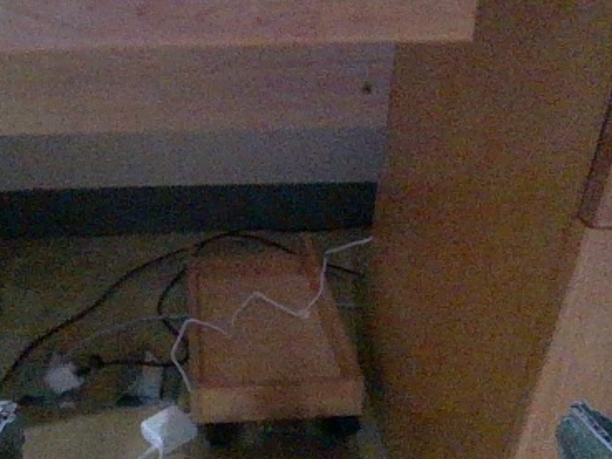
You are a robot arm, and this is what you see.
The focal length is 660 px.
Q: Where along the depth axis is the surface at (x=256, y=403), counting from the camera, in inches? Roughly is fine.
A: 36 in
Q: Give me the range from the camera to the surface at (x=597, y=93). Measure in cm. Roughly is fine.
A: 44 cm
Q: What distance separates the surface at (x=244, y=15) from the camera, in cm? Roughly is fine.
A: 34 cm
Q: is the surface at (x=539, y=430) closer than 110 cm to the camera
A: yes
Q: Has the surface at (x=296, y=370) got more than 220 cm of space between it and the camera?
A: no
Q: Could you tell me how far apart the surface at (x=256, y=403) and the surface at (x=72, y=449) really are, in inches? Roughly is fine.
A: 11 in
